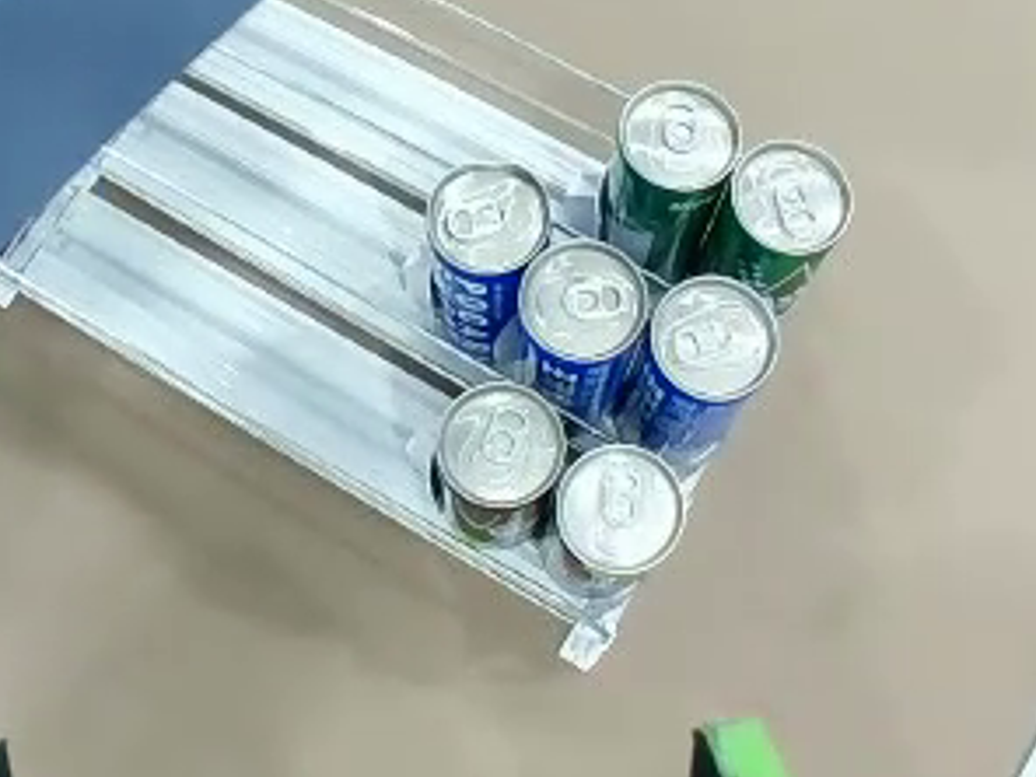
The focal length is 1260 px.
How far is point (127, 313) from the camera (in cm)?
65.7
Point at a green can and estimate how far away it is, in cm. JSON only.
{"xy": [789, 204], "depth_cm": 49.7}
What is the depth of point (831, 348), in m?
0.622
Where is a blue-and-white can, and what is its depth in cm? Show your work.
Pixel: (712, 337)
Opposite edges: (647, 343), (750, 395)
Size in the image = sqrt((750 - 647)^2 + (395 - 343)^2) = 115 px
Real size: about 4.6 cm
Distance from the camera = focal length * real size / size in the image = 1260 * 4.6 / 115 = 50.4 cm
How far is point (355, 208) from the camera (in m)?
0.661
